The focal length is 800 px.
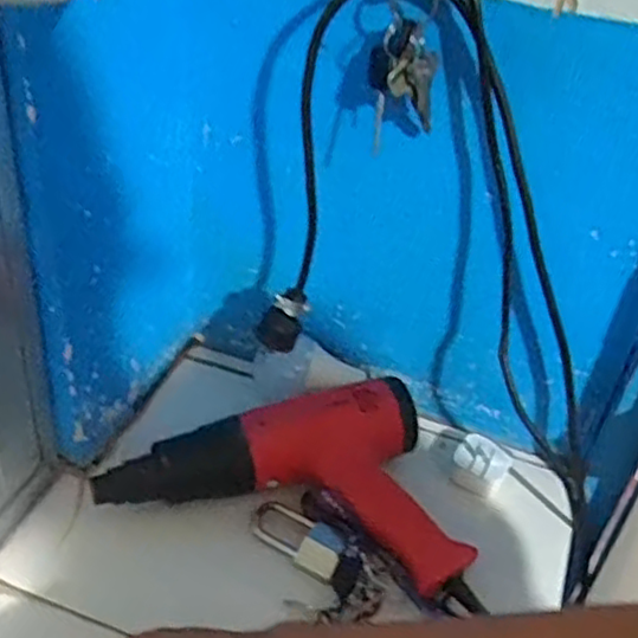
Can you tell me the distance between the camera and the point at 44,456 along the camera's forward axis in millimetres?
650

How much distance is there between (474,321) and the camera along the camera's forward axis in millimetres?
699

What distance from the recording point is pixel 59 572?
59.6 cm

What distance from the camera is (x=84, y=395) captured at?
2.140 ft

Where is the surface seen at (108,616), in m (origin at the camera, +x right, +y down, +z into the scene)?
(-0.153, 0.216, 0.579)

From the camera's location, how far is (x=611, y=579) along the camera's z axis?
746 mm

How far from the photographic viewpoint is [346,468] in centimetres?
66.4

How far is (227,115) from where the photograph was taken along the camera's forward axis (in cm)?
66.2

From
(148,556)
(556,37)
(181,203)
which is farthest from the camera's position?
(181,203)

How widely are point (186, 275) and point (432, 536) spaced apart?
32.4cm

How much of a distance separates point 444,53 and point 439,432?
1.180 feet

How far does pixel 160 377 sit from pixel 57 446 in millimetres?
139

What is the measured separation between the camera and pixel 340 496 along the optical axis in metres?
0.64

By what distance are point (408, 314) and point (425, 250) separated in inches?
2.60

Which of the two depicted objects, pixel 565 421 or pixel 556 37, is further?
pixel 565 421

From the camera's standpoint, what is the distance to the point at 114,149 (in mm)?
593

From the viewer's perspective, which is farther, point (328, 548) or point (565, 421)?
point (565, 421)

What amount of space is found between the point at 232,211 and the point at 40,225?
0.696 ft

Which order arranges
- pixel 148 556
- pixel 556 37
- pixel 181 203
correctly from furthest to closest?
pixel 181 203 → pixel 148 556 → pixel 556 37

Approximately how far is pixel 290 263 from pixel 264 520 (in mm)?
238

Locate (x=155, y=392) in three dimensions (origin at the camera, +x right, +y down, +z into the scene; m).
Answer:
(-0.157, 0.071, 0.771)

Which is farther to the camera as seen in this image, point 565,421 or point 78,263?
point 565,421

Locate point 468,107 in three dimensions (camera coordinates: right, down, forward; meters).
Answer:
(0.108, -0.153, 0.580)
